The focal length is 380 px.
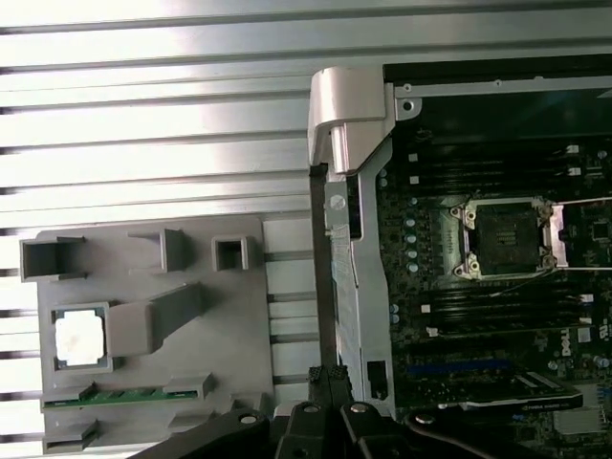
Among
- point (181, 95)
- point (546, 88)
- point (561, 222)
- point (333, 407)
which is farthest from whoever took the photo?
point (181, 95)

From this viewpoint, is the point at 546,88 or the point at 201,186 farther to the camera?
the point at 201,186

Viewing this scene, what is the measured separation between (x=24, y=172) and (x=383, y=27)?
38.4 cm

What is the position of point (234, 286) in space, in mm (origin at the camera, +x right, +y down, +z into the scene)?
(-66, 51, 363)

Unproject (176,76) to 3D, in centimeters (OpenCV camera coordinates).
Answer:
(-12.6, -15.5, 37.3)

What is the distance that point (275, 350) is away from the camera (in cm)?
36.6

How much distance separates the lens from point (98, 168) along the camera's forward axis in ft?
1.21

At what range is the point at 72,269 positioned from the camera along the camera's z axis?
360 mm

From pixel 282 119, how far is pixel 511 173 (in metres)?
0.22

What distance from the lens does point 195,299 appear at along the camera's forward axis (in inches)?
13.70

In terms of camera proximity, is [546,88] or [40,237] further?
[40,237]

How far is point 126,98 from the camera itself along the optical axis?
1.220 feet

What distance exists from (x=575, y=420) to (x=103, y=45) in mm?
573

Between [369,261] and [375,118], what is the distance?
0.08 m

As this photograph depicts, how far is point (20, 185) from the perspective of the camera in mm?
368

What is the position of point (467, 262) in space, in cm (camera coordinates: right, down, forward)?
(15.0, 2.7, 34.9)

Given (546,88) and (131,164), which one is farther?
(131,164)

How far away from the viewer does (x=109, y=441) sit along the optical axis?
1.164 feet

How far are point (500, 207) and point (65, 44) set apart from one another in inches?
17.78

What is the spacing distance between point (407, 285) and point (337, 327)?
0.08m

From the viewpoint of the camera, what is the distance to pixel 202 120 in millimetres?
372

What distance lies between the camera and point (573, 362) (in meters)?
0.35

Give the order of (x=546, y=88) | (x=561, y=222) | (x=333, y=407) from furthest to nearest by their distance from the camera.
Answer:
(x=561, y=222) → (x=546, y=88) → (x=333, y=407)
